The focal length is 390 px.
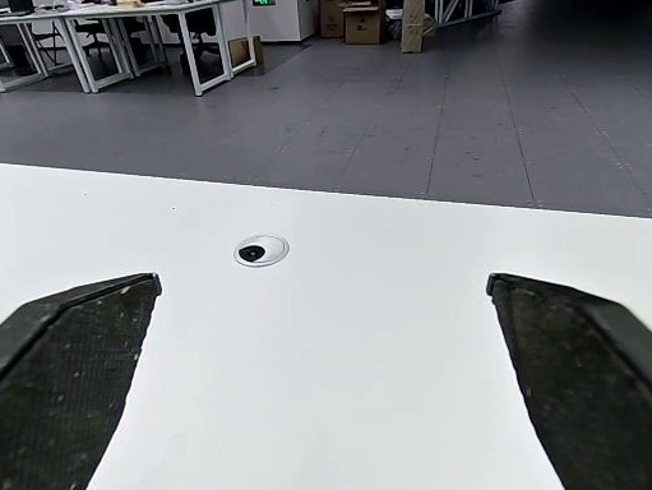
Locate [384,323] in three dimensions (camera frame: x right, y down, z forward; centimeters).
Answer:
(4.7, 6.3, 30.5)

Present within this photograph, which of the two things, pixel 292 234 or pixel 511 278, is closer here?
pixel 511 278

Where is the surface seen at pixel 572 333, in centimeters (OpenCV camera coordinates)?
(4.3, 1.6, 6.8)

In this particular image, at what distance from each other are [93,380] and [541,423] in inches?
3.49

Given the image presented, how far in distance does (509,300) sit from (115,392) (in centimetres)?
8.9

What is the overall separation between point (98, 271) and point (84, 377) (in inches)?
14.78

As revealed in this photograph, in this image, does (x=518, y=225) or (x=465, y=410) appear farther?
(x=518, y=225)

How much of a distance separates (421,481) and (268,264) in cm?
22.8

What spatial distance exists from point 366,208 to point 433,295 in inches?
5.87

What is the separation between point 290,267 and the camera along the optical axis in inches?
14.55

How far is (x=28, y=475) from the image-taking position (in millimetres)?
62

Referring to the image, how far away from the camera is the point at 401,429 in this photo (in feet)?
0.774

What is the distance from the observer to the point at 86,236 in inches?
17.79

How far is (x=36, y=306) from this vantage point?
0.222 ft

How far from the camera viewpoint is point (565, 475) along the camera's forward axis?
70 millimetres

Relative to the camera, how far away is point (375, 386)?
262 millimetres

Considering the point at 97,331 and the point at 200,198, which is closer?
the point at 97,331

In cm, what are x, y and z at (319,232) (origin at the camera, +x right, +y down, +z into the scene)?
(-0.7, -1.2, 41.1)

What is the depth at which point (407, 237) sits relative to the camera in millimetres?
391

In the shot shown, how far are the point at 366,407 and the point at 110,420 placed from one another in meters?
0.197

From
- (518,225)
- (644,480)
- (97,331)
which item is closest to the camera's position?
(644,480)

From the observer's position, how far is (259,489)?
0.216 metres

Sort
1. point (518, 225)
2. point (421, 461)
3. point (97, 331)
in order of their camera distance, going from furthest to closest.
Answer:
point (518, 225), point (421, 461), point (97, 331)
